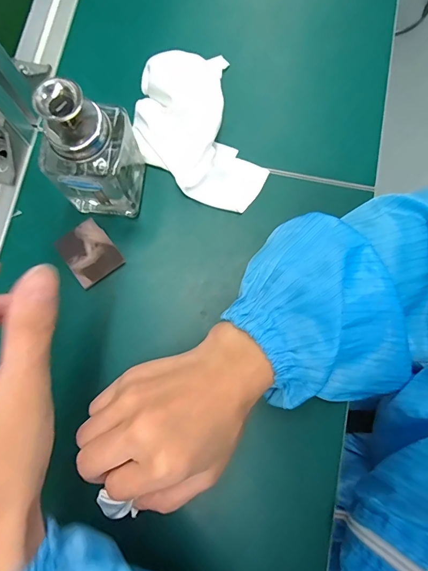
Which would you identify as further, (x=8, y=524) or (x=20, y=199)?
(x=20, y=199)

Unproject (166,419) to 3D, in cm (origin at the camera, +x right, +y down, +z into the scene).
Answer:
(-2.6, 7.5, 21.4)

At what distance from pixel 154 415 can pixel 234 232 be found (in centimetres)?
16.5

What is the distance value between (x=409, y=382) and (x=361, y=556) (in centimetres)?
11.7

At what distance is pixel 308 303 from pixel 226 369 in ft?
0.22

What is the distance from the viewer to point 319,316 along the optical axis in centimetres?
24.0

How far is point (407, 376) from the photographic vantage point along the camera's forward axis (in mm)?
275

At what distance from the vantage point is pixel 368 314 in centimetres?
25.3

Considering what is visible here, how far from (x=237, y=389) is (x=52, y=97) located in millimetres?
199

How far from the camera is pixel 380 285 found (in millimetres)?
252

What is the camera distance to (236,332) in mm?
251

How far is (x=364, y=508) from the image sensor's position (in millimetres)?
241

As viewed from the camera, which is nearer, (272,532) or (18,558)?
(18,558)

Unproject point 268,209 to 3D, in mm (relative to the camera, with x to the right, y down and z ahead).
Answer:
(46, -64, 324)

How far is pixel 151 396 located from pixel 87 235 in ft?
0.50

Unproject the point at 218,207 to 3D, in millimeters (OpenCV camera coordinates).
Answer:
(4, -65, 322)

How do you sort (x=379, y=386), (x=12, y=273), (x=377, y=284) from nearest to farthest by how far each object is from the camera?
(x=377, y=284) < (x=379, y=386) < (x=12, y=273)

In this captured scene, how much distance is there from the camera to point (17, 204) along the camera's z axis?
0.32 m

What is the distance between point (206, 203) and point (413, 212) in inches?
6.21

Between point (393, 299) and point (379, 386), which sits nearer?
point (393, 299)

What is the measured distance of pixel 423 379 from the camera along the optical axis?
269 mm

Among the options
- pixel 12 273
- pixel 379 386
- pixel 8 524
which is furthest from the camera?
pixel 12 273

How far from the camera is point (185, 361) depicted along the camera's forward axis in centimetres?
24.5
